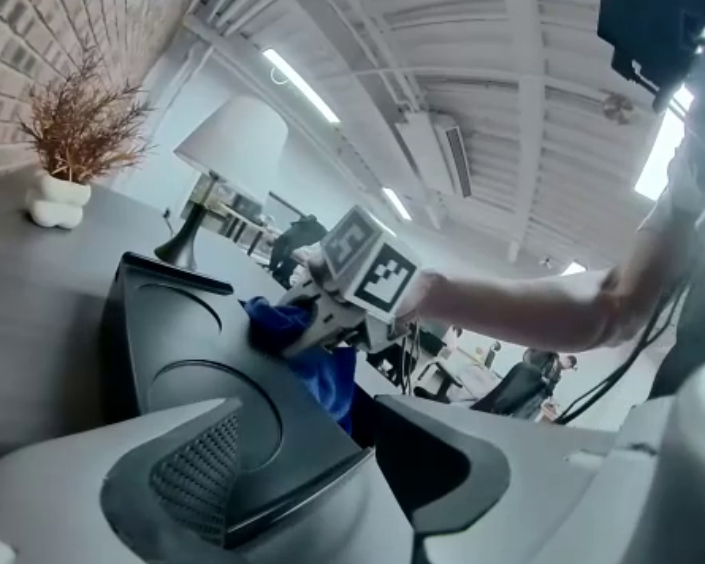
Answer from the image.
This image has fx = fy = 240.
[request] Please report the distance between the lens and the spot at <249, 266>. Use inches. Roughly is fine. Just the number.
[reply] 30
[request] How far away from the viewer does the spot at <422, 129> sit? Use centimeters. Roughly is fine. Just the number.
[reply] 244
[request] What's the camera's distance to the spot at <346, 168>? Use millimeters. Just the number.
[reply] 4002
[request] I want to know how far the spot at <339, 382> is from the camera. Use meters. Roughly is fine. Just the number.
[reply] 0.27
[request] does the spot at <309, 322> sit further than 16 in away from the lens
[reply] nope
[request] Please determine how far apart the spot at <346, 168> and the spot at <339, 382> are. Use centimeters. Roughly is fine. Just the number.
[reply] 429
